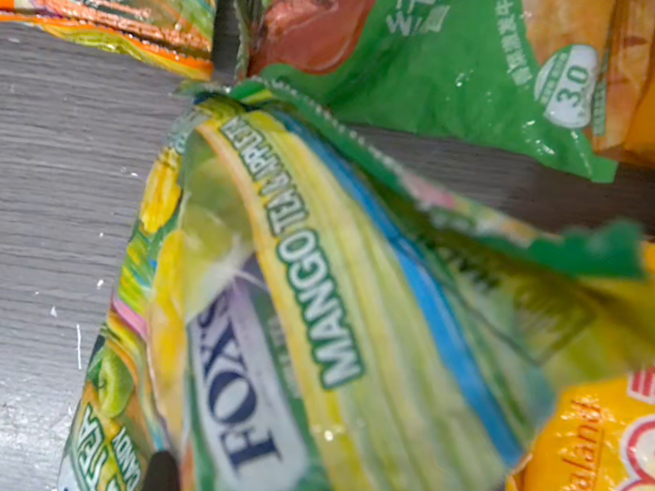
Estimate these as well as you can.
Input: what is distance of the spot at pixel 431,118 to the camera
Answer in a sentence.
Output: The distance between the lens and the spot at pixel 431,118 is 16.1 cm.
Input: what is distance of the spot at pixel 86,257 to the camera
Answer in a sentence.
Output: The distance between the lens and the spot at pixel 86,257 is 17.9 cm.
Input: what is distance of the spot at pixel 546,8 to the camera
Answer in a sentence.
Output: The distance between the lens and the spot at pixel 546,8 is 14.4 cm.
Input: what is distance of the spot at pixel 421,86 to the camera
Answer in a sentence.
Output: The distance between the lens and the spot at pixel 421,86 is 15.6 cm.
